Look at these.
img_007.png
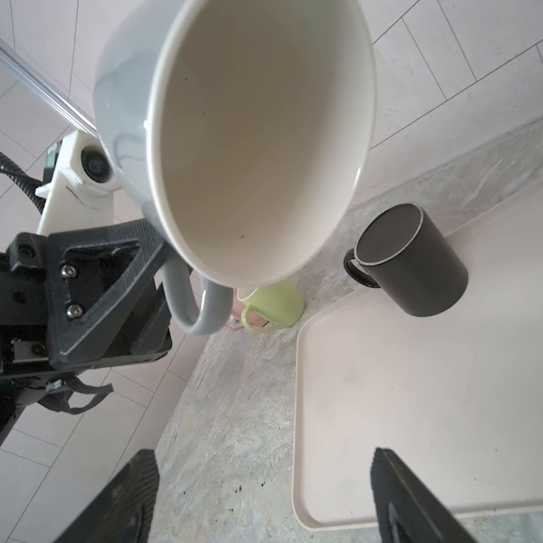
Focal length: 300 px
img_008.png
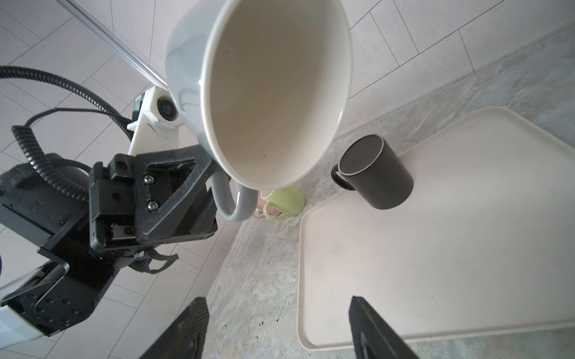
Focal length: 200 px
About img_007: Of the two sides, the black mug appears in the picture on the right.
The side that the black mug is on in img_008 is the right.
